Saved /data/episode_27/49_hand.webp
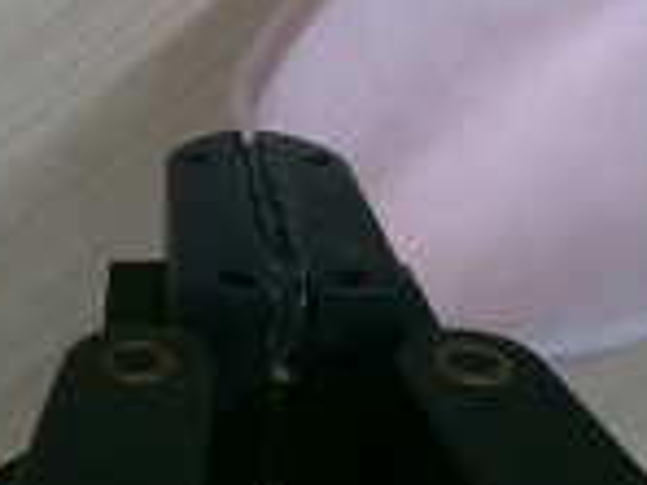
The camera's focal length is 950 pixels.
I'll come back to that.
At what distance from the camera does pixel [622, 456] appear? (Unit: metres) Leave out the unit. 0.069
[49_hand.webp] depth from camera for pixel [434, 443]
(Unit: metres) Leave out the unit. 0.071
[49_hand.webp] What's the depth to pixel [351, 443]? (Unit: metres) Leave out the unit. 0.085
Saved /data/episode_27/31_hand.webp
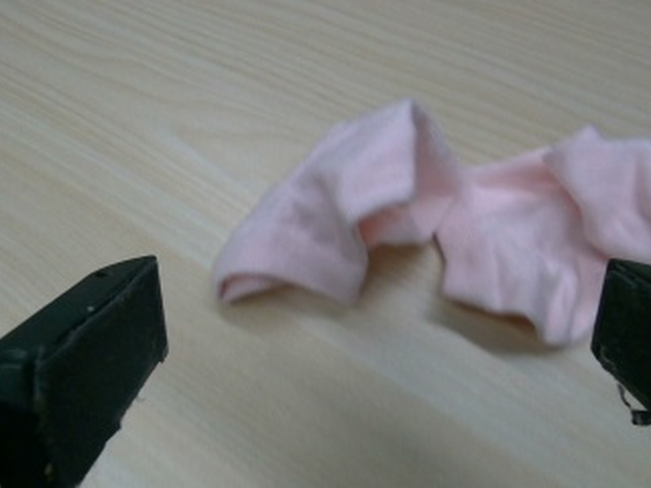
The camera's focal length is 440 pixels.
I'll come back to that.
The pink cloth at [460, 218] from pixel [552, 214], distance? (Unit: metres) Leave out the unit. 0.038
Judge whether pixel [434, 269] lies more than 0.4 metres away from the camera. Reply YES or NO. NO
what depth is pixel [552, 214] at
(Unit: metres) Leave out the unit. 0.186
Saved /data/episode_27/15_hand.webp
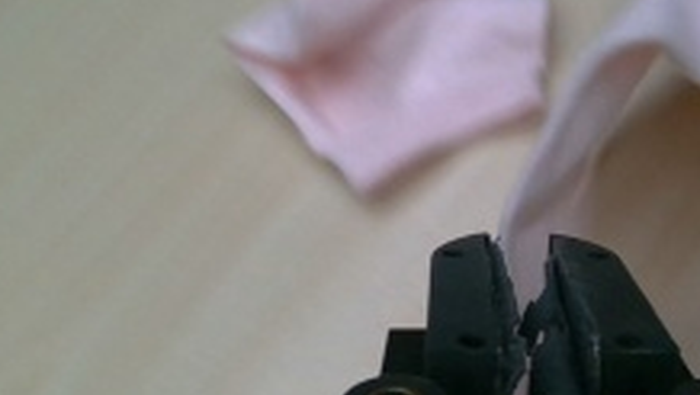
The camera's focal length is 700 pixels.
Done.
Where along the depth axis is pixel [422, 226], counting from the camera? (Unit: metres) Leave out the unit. 0.202
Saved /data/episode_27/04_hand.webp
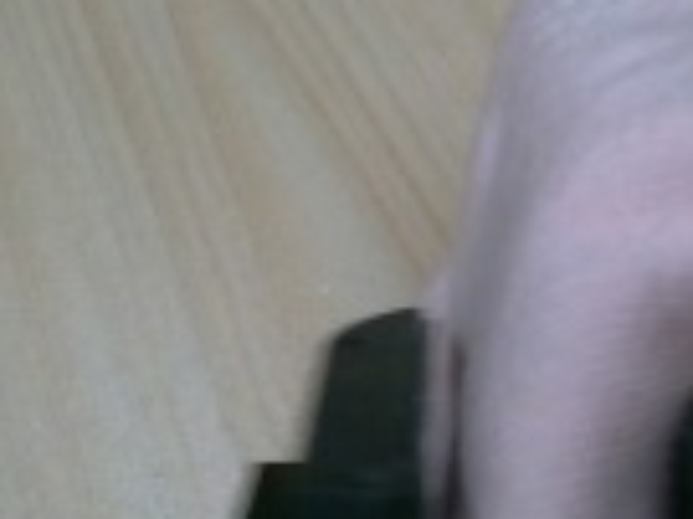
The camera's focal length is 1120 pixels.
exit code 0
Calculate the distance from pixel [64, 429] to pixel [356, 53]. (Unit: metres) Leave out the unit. 0.064
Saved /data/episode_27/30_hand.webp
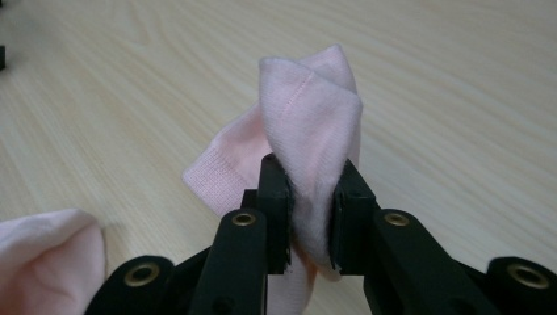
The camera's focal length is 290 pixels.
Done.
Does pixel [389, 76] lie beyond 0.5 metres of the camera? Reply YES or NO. NO
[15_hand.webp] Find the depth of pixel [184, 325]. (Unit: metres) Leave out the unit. 0.217
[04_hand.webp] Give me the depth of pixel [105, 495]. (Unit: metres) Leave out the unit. 0.139
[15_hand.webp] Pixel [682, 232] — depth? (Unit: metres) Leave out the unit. 0.170
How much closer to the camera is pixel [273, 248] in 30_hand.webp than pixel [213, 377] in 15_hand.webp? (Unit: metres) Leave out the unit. 0.125
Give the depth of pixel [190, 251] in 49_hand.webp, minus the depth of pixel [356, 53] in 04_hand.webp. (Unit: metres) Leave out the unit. -0.071
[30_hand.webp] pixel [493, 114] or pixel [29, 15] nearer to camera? pixel [493, 114]
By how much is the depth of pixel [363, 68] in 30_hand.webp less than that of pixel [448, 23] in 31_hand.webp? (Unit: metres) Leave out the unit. 0.055
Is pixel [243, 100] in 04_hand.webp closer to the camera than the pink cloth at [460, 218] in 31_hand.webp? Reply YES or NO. YES
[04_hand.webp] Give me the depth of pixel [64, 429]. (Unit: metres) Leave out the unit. 0.145
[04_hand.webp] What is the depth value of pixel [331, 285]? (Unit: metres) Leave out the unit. 0.143
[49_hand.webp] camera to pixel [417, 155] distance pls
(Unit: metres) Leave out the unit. 0.154
